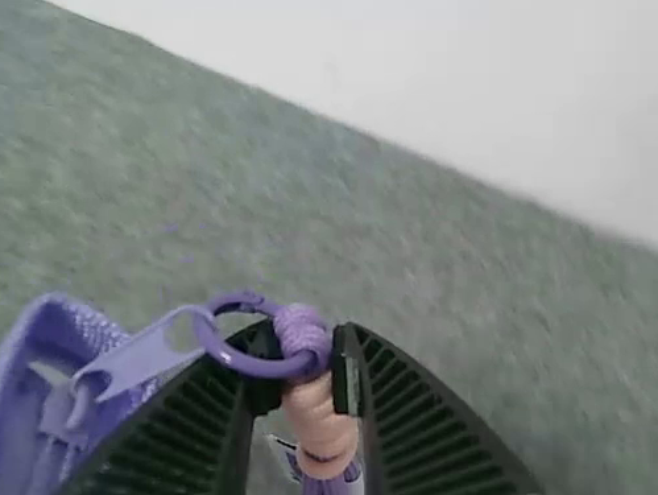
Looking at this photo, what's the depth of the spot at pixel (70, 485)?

Approx. 8.2 cm.

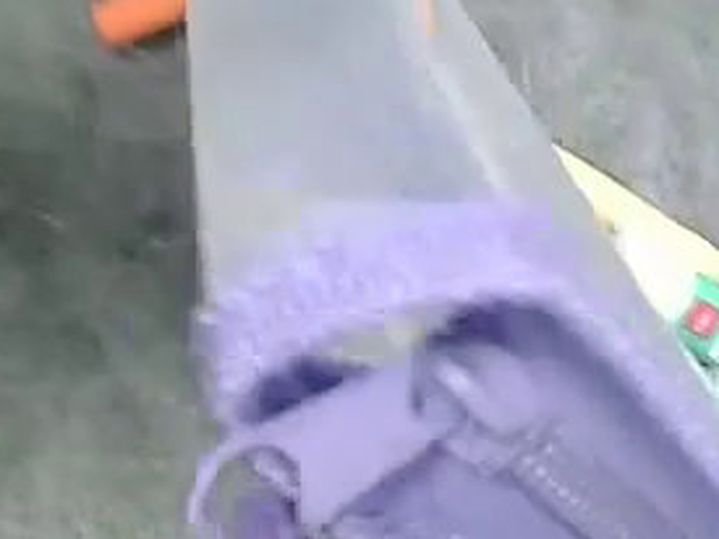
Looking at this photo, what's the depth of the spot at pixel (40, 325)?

Approx. 27.2 cm.

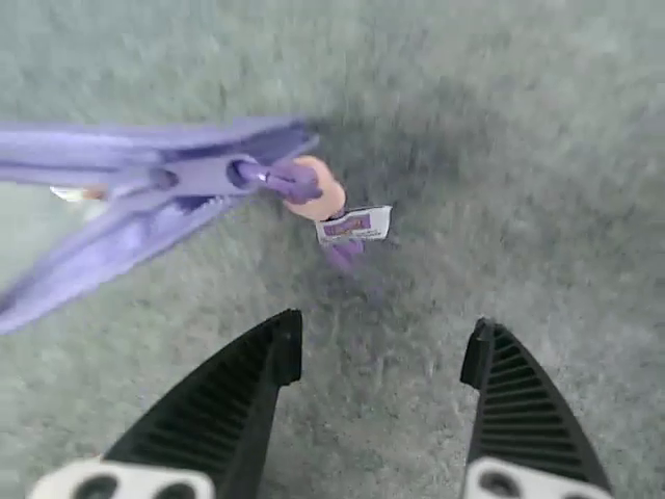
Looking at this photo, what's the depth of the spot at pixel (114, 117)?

Approx. 29.9 cm.

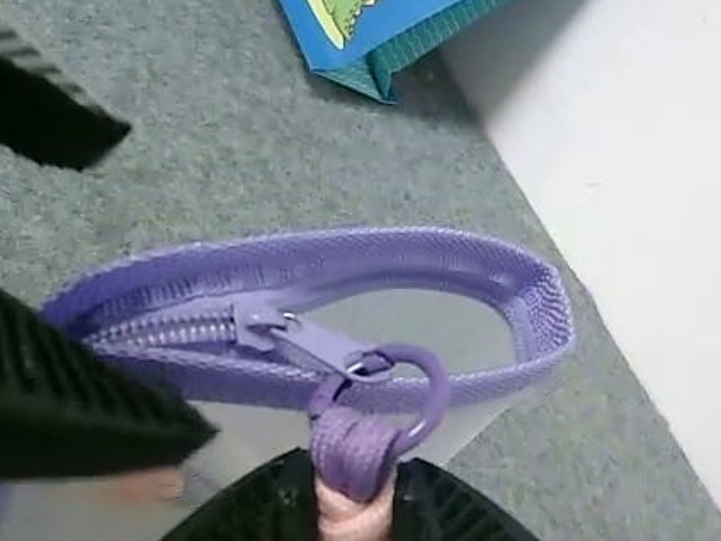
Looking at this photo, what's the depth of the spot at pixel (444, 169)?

Approx. 57.6 cm.

